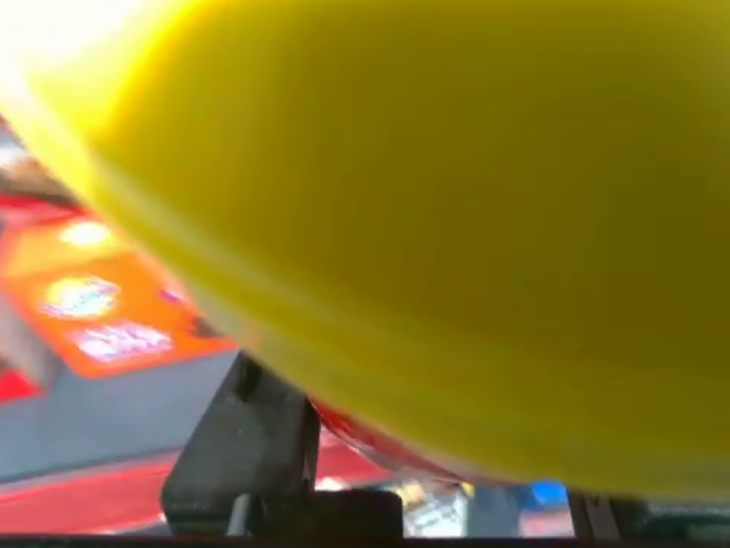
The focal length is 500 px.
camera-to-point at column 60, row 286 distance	27.5 centimetres
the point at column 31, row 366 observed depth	31.6 centimetres
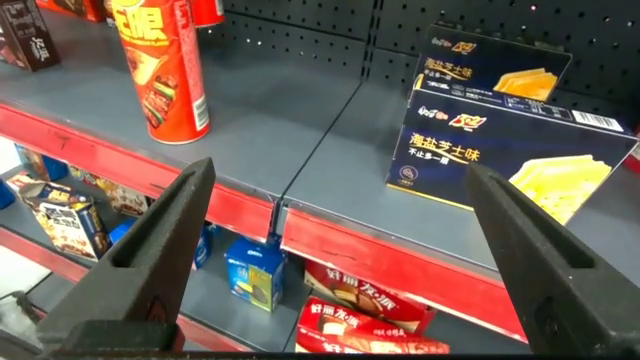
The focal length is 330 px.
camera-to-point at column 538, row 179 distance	28.6 centimetres
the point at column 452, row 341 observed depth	61.5 centimetres
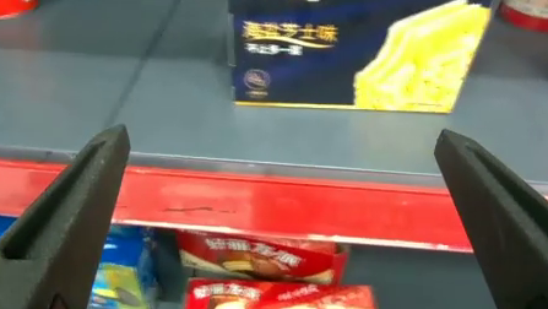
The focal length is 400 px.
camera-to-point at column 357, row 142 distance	28.5 centimetres
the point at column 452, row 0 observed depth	25.7 centimetres
